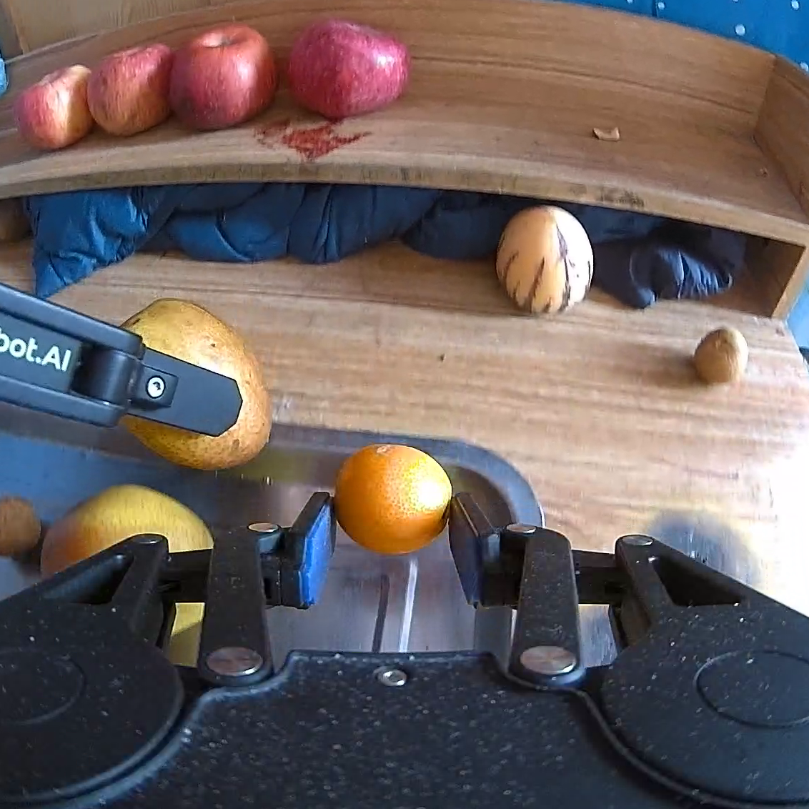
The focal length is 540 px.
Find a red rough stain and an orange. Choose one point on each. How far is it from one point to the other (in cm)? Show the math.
Red rough stain: at (316, 141), depth ≈ 26.4 cm
Orange: at (391, 490), depth ≈ 13.3 cm
Gap in the image plane ≈ 15.9 cm
Depth gap = 26.4 - 13.3 = 13.1 cm
Straight-line distance = sqrt(gap in the image plane^2 + depth gap^2) = sqrt(15.9^2 + 13.1^2) = 20.6 cm
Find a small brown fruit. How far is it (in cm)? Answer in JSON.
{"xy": [721, 354], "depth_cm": 21.8}
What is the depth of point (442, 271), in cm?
29.1
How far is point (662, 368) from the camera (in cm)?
24.0
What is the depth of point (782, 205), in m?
0.222
